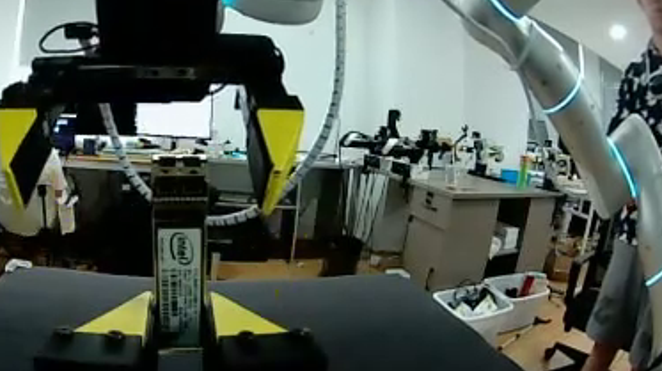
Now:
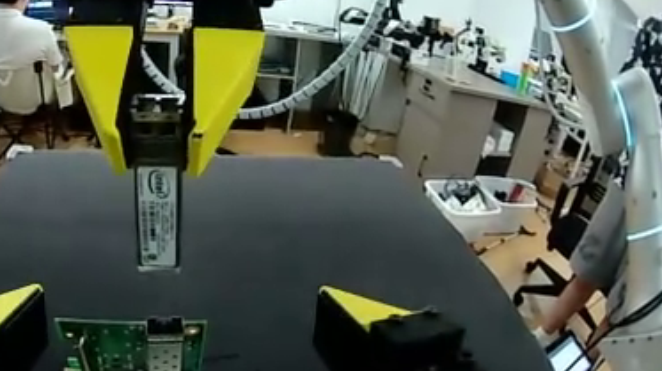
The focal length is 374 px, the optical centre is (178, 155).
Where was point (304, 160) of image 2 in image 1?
[308, 281]
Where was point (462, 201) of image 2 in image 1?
[472, 306]
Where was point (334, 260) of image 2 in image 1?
out of view
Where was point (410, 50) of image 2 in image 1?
[410, 166]
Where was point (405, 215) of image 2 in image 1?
[416, 323]
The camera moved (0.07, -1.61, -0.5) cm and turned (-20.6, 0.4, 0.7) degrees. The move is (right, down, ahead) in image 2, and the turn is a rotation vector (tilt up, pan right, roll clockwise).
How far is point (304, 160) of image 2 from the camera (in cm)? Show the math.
Match in image 1: (308, 281)
Lens distortion: too large to triangulate
Estimated depth: about 60.5 cm
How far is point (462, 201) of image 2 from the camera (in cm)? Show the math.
Match in image 1: (472, 306)
Lens distortion: too large to triangulate
Estimated depth: about 148.8 cm
